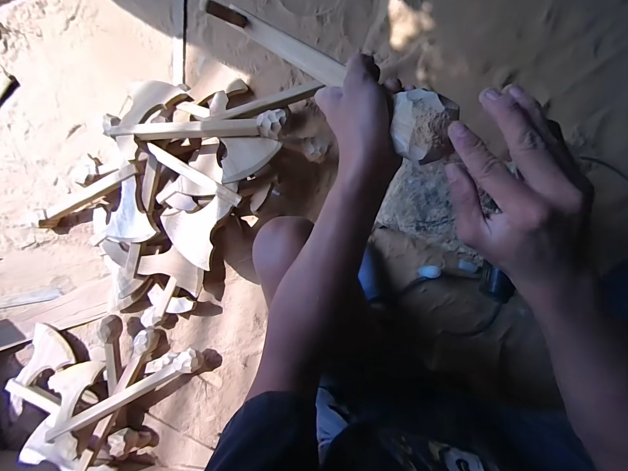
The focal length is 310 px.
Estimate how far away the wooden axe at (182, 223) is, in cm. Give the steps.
Edge pixels: (148, 143), (207, 270)
Actual span ~ 30.8 cm
Apparent span = sqrt((207 - 148)**2 + (270 - 143)**2) = 140 px
Distance from the camera = focal length * actual span / apparent span = 310 * 30.8 / 140 = 68.2 cm
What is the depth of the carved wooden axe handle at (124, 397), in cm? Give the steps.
Edge pixels: (45, 435), (201, 354)
Actual span ~ 42.5 cm
Apparent span = sqrt((201 - 45)**2 + (435 - 354)**2) = 176 px
Distance from the camera = focal length * actual span / apparent span = 310 * 42.5 / 176 = 74.9 cm
